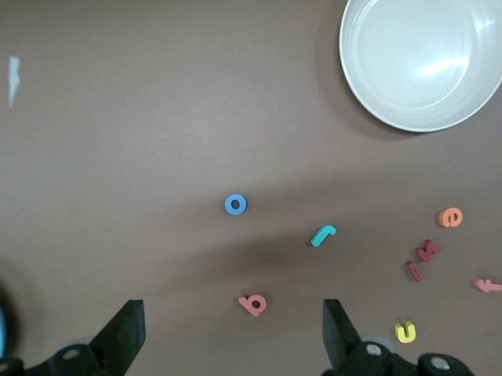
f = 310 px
Relative to the gripper's fingertips, the beige plate near <369, 101> is positioned 14 cm right, 15 cm up and 19 cm forward.
The TCP must translate sideways to align with the salmon-red letter near <254, 304>, by 1 cm right.
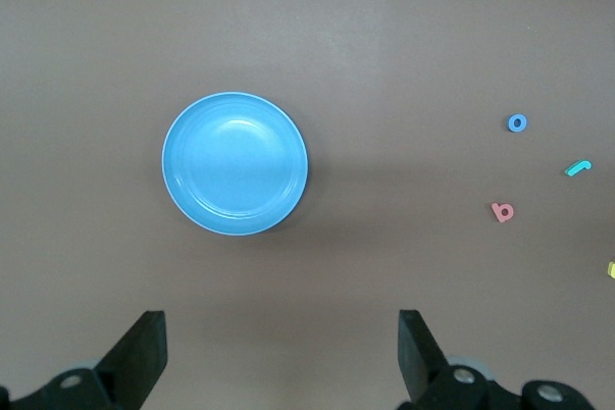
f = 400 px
Relative to the gripper's fingertips, the blue plate near <235, 162> is positioned 9 cm left, 4 cm up and 39 cm forward.
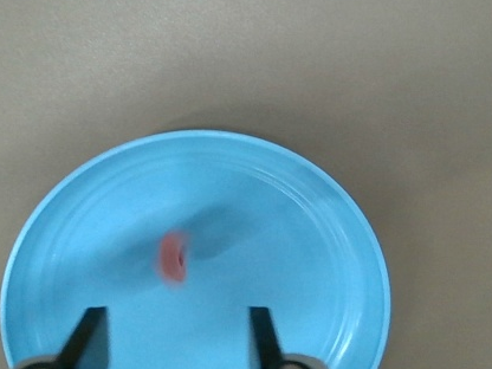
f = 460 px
Relative to the gripper's fingertips, the salmon-red round-bowled letter near <175, 257> is positioned 1 cm left, 0 cm up and 8 cm forward.
